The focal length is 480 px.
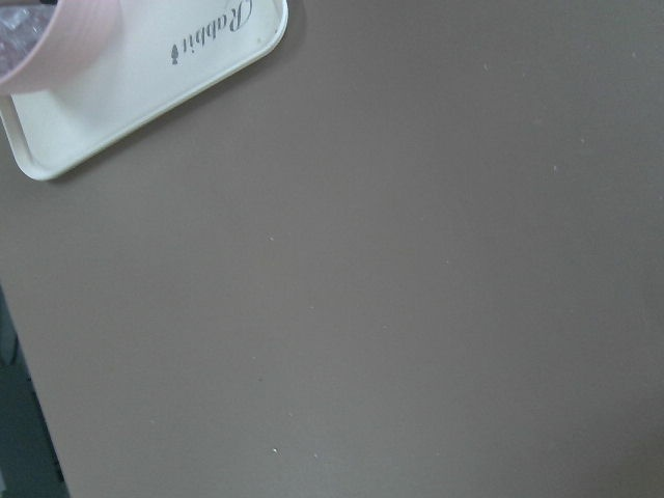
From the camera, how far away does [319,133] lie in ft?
1.326

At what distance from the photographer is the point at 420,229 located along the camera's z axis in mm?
379

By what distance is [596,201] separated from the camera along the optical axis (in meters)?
0.331

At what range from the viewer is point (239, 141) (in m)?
0.433

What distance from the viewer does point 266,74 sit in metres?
0.415

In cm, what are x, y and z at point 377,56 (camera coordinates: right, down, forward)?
(3.5, -15.4, 37.9)

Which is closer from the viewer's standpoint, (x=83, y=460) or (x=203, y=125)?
(x=203, y=125)

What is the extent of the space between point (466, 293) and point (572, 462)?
0.144 metres

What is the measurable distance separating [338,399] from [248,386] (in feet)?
0.302

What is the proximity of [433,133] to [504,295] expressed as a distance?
0.134 meters

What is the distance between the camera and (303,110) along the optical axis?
0.407m

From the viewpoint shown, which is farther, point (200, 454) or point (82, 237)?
point (82, 237)

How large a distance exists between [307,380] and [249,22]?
1.034ft

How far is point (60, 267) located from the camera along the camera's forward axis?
0.536 m

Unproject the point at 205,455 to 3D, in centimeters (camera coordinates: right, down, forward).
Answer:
(-12.7, 20.6, 48.5)

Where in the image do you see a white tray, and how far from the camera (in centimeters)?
[157,74], 45.5 centimeters

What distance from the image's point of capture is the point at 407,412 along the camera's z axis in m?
0.399

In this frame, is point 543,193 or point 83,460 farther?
point 83,460
